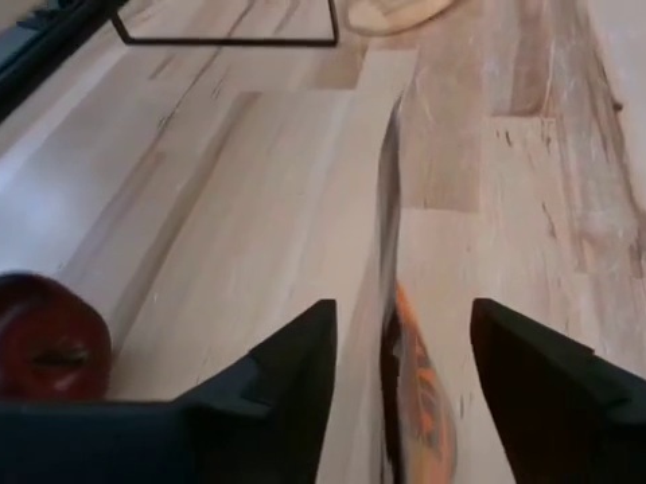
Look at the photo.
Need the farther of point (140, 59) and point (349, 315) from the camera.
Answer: point (140, 59)
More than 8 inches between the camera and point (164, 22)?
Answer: yes
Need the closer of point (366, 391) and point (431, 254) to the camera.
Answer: point (366, 391)
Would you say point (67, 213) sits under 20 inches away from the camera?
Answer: yes
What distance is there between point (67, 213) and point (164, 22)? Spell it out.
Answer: ten inches
